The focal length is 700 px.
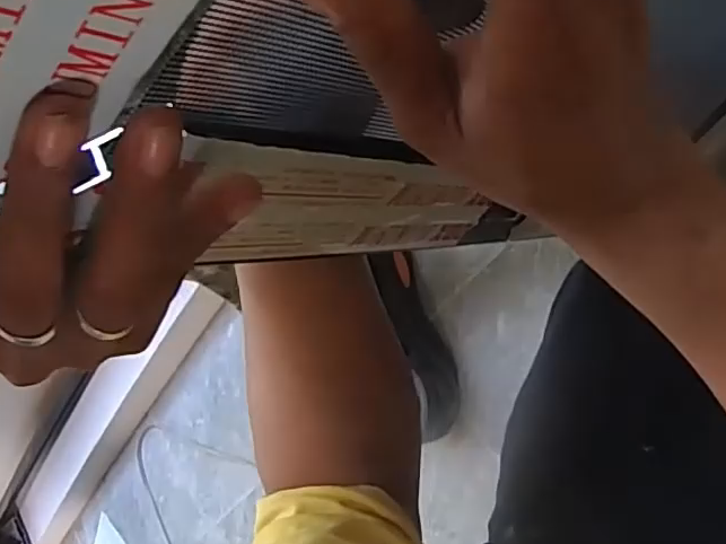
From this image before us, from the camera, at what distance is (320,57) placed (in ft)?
0.591

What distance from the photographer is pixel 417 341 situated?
0.796 meters

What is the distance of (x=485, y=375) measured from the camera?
799 mm

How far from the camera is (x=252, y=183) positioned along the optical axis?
18.6 cm

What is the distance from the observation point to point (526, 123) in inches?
6.63

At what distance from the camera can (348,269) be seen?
34.7 cm

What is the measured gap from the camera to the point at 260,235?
0.260m
